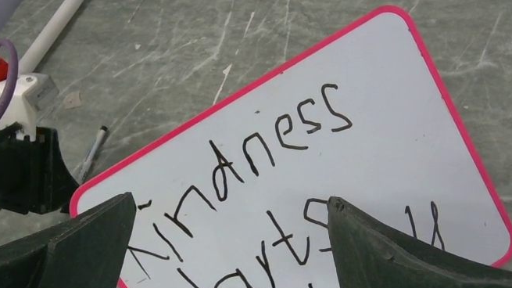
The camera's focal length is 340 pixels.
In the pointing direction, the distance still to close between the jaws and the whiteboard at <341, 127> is 139 mm.
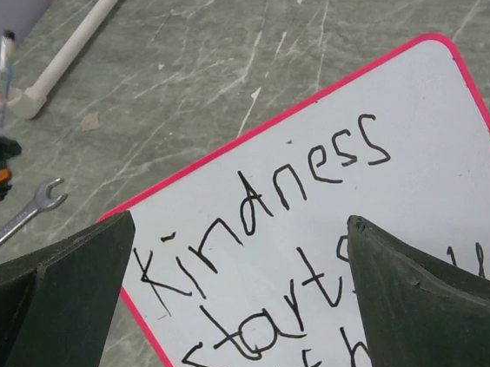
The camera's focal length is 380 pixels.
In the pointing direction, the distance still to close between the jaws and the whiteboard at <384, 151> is 139 mm.
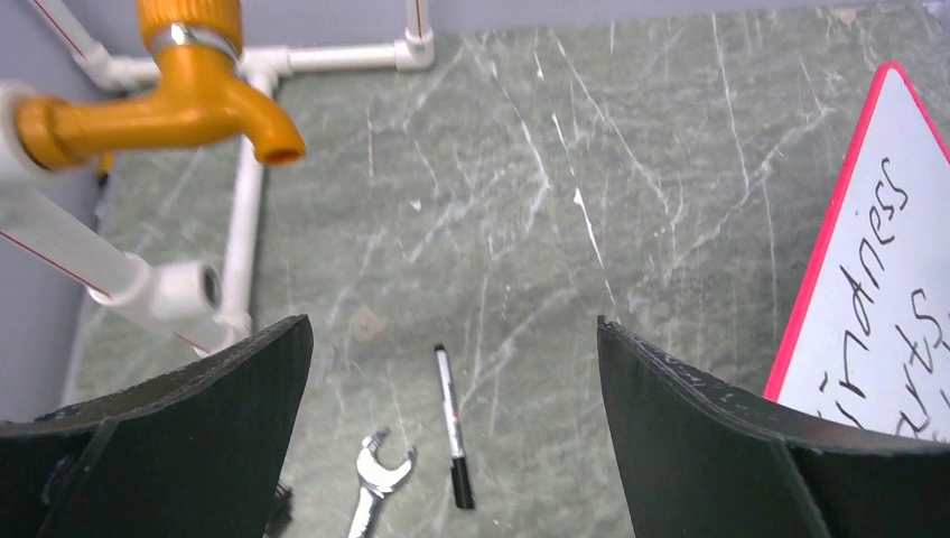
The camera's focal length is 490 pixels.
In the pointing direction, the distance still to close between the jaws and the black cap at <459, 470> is 45 mm.
